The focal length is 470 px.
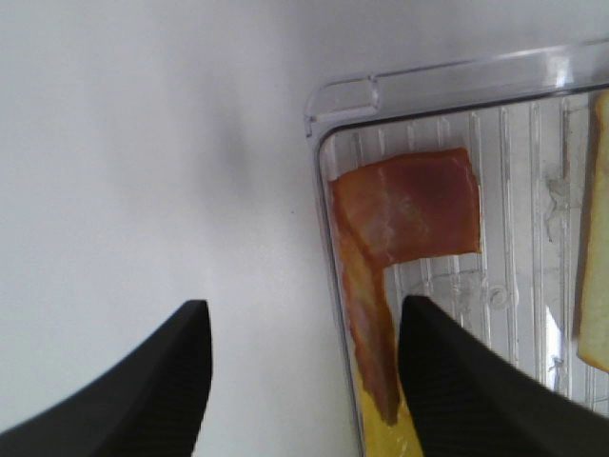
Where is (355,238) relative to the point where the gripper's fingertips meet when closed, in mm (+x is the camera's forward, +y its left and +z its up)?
(60, -20, 20)

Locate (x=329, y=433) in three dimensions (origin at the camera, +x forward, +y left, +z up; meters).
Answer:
(0.213, -0.012, -0.102)

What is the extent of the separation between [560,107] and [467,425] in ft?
0.458

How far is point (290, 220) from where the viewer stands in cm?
18.6

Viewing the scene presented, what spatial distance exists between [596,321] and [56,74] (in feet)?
0.730

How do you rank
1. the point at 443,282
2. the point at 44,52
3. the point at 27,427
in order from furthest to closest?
the point at 443,282 → the point at 44,52 → the point at 27,427

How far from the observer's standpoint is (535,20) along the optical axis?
0.551 feet

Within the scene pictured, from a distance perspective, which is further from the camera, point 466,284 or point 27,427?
point 466,284

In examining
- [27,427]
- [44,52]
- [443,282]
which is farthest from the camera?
[443,282]

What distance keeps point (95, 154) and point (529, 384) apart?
0.160 m

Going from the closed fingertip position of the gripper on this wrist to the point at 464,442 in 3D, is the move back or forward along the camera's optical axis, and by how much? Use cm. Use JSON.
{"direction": "back", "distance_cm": 4.1}

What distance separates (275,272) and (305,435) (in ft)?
0.261

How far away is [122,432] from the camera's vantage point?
65mm

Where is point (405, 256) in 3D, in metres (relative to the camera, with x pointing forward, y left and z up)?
(0.188, -0.041, -0.019)

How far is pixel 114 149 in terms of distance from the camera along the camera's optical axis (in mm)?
178

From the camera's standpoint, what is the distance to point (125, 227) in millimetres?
186

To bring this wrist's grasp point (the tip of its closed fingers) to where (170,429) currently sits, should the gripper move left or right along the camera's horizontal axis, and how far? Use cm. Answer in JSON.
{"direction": "left", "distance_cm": 2.5}

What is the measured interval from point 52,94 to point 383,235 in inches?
5.25

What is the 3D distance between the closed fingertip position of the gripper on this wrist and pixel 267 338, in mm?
84

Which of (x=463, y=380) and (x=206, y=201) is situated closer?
(x=463, y=380)

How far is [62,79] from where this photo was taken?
0.171 m

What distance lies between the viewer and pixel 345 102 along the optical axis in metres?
0.175

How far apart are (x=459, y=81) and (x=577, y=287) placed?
0.098m

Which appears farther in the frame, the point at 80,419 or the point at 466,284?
the point at 466,284

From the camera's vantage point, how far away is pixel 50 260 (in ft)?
0.620

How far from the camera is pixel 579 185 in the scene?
0.601ft

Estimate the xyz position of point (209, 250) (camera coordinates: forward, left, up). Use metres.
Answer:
(0.189, 0.037, -0.017)
